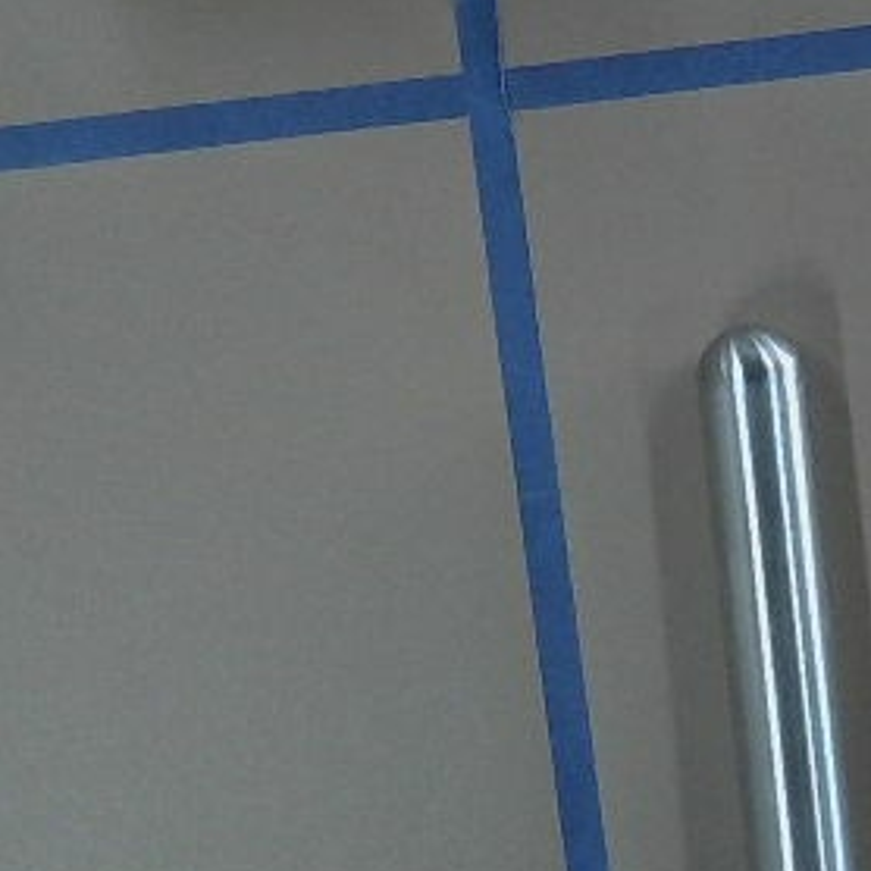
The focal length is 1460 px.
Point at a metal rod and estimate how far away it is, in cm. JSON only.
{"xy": [756, 408], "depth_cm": 32.7}
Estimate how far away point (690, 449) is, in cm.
33.8
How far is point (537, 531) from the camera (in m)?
0.337
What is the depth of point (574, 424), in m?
0.336
